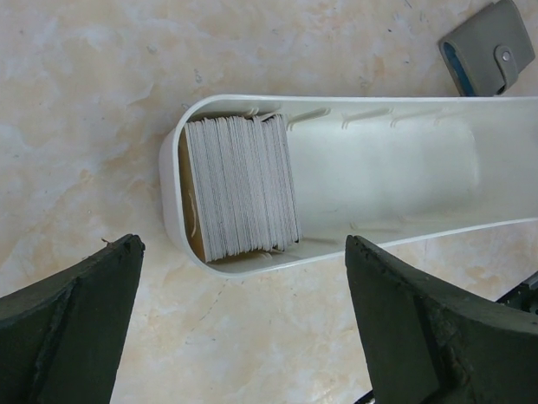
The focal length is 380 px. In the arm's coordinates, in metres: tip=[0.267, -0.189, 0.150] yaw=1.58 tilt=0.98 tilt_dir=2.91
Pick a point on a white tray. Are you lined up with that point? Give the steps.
White tray: at (418, 167)
Where the gripper would land if lowered vertically: (198, 236)
Offset right in the picture ≈ 0.233 m
Offset up in the picture ≈ 0.061 m
Picture right, in the arm's axes = (cos(yaw), sin(yaw)) = (cos(1.58), sin(1.58)) = (-0.009, 1.000)
Picture up, in the arm's axes = (-sin(yaw), cos(yaw)) = (-1.000, -0.009)
Move = offset right * picture right + offset up * picture up = 0.233 * (-0.009, 1.000) + 0.061 * (-1.000, -0.009) = (-0.063, 0.232) m
Goal = tip + move = (0.267, -0.189) + (-0.063, 0.232) = (0.204, 0.043) m
Distance to move = sqrt((-0.063)^2 + 0.232^2) = 0.240 m
Lined up (within 0.02 m)? 0.240 >= 0.02, so no
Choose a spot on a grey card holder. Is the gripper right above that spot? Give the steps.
Grey card holder: at (488, 52)
Where the gripper would land if lowered vertically: (198, 236)
Offset right in the picture ≈ 0.304 m
Offset up in the picture ≈ 0.179 m
Picture right, in the arm's axes = (cos(yaw), sin(yaw)) = (cos(1.58), sin(1.58)) = (-0.009, 1.000)
Picture up, in the arm's axes = (-sin(yaw), cos(yaw)) = (-1.000, -0.009)
Move = offset right * picture right + offset up * picture up = 0.304 * (-0.009, 1.000) + 0.179 * (-1.000, -0.009) = (-0.182, 0.302) m
Goal = tip + move = (0.267, -0.189) + (-0.182, 0.302) = (0.085, 0.113) m
Distance to move = sqrt((-0.182)^2 + 0.302^2) = 0.353 m
Lined up (within 0.02 m)? 0.353 >= 0.02, so no
